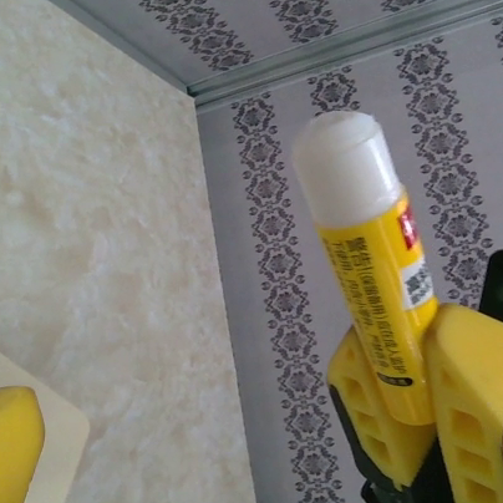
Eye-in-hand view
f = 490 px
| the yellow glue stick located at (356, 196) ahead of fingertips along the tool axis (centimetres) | 4 |
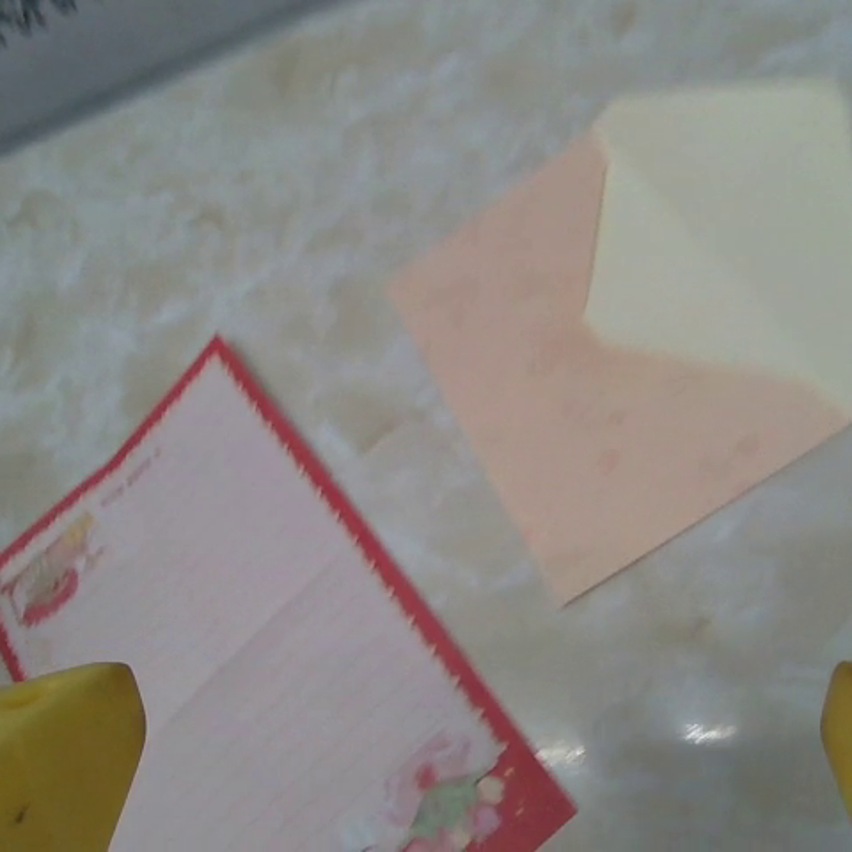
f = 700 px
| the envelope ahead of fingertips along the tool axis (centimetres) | 18 |
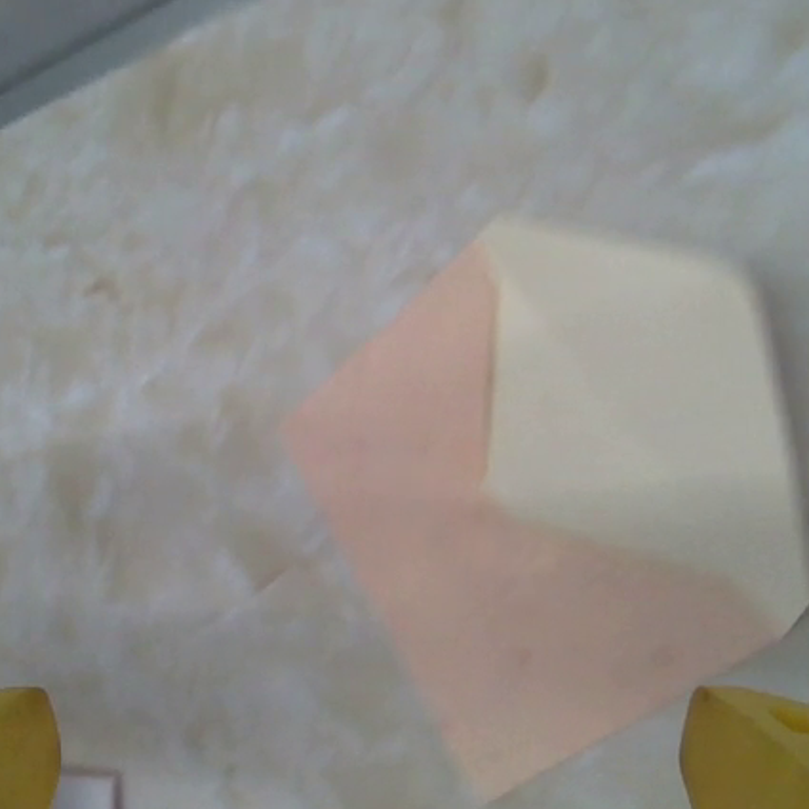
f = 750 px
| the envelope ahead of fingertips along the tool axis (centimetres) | 15 |
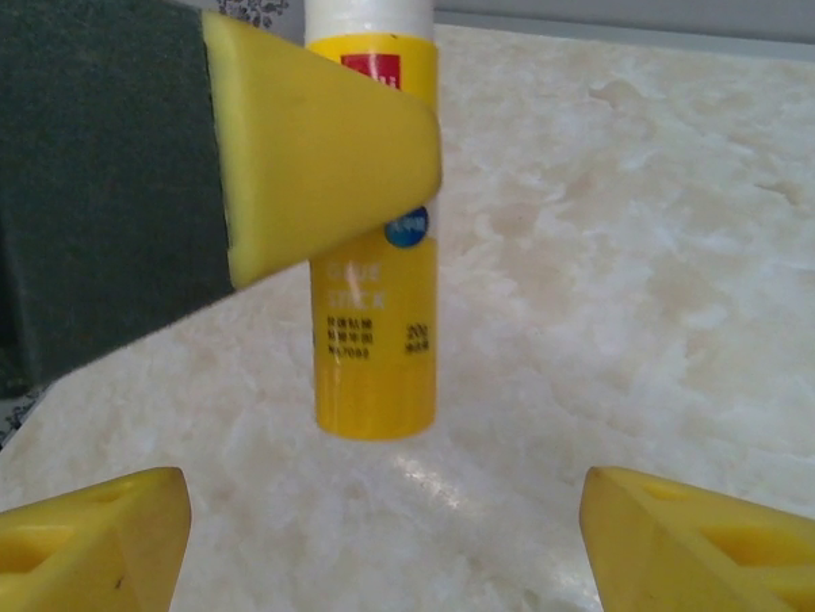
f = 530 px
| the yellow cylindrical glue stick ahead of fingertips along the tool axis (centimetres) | 3 |
